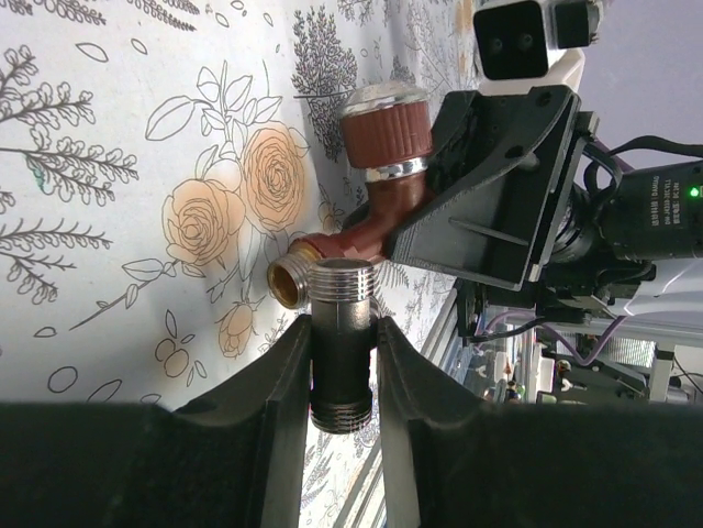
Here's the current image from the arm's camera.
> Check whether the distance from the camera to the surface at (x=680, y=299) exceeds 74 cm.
No.
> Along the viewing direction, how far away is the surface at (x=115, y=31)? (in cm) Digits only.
10.1
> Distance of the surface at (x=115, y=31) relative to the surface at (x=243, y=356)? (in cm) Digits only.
10.2
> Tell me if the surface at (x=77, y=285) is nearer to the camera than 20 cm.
Yes.
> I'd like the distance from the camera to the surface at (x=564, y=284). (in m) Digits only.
0.328
